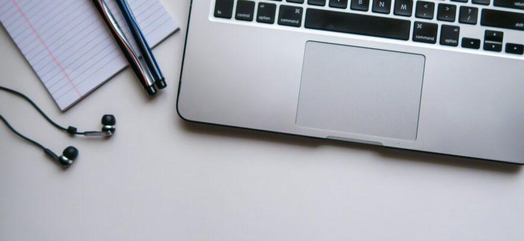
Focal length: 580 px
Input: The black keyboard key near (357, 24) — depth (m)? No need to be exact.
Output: 0.49 meters or so.
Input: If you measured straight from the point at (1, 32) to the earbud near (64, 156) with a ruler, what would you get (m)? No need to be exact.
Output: I get 0.13 meters.
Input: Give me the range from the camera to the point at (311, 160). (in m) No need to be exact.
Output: I'd estimate 0.51 meters.
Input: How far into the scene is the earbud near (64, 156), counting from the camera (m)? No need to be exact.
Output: The camera is 0.51 meters from the earbud near (64, 156).
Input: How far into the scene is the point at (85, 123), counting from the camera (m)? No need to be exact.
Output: Roughly 0.52 meters from the viewpoint.
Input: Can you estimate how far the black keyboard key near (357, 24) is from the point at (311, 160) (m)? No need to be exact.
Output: 0.12 meters or so.
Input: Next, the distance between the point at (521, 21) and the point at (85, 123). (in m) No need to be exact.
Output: Around 0.38 meters.
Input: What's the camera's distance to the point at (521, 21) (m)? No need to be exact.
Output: The camera is 0.48 meters from the point at (521, 21).
